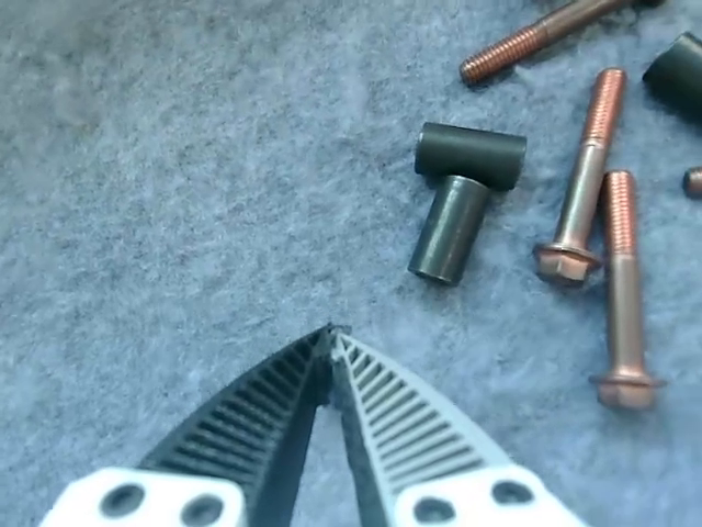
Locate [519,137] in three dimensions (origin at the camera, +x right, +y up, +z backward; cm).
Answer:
(5.5, 4.1, -16.2)

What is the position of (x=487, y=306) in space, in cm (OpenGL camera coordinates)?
(4.6, -1.5, -16.7)

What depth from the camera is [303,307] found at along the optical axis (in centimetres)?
18.1

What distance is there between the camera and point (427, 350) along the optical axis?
0.169m

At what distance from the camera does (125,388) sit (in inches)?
7.55

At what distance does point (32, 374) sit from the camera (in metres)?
0.202

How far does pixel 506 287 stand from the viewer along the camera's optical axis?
0.548 ft

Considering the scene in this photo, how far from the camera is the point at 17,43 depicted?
0.759ft

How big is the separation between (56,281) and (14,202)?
0.044 meters

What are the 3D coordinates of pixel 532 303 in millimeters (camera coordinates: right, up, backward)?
(60, -13, -165)

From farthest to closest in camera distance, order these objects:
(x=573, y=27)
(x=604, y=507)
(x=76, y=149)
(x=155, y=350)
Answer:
(x=76, y=149) → (x=155, y=350) → (x=573, y=27) → (x=604, y=507)

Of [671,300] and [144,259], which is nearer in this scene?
[671,300]

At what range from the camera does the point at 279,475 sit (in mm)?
87

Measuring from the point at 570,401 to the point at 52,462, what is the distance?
0.193 metres

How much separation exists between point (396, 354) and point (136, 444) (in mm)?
105

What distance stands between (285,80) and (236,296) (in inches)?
3.46

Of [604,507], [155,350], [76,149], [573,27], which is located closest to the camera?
[604,507]

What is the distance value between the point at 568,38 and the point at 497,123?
1.54 inches

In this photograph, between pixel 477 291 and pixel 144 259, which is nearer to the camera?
pixel 477 291

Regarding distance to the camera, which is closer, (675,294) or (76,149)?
(675,294)

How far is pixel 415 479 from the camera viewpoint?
8.0 cm

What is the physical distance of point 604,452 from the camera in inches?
6.04

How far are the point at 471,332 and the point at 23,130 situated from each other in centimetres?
21.2
